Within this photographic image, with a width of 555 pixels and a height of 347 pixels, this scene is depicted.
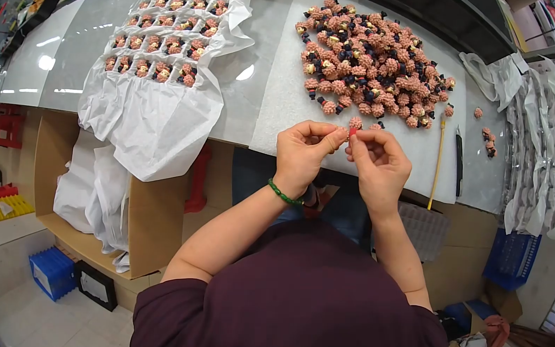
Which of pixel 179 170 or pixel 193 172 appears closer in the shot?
pixel 179 170

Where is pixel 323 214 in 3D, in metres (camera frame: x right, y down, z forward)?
(0.118, 0.105, 0.536)

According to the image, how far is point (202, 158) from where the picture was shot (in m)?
0.890

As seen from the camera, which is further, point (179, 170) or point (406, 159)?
point (179, 170)

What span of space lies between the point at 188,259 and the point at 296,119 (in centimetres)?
25.4

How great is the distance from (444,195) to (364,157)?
0.749 feet

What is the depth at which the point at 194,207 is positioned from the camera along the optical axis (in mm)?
935

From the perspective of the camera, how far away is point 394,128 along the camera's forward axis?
12.20 inches

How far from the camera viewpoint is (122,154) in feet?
0.803

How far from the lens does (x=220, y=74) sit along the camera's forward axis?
298 millimetres

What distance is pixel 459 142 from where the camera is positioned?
0.991 ft

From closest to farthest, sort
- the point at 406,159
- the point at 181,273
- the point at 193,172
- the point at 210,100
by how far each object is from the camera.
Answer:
the point at 406,159, the point at 181,273, the point at 210,100, the point at 193,172

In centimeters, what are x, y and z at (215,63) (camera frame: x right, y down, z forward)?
(-9.3, -16.4, 28.1)

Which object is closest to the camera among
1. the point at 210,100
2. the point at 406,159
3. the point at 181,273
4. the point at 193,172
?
the point at 406,159

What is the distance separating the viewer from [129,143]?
249 millimetres

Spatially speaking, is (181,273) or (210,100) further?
(210,100)

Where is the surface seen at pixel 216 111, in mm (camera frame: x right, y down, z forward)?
(-86, -88, 289)

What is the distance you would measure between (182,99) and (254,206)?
0.176 metres

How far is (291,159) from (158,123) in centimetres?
19.0

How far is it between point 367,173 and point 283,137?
0.364 ft

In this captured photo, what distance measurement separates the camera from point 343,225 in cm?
49.1

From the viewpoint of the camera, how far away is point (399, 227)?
246mm

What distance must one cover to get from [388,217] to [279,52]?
287 mm
